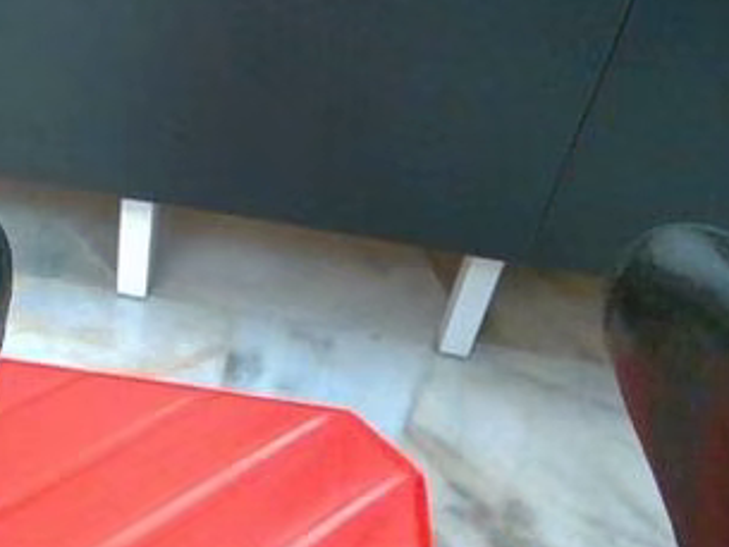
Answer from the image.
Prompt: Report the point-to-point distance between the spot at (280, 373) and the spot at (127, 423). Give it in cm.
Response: 68.2

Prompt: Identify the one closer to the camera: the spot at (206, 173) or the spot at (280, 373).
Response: spot at (206, 173)

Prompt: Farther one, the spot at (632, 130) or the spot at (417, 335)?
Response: spot at (417, 335)

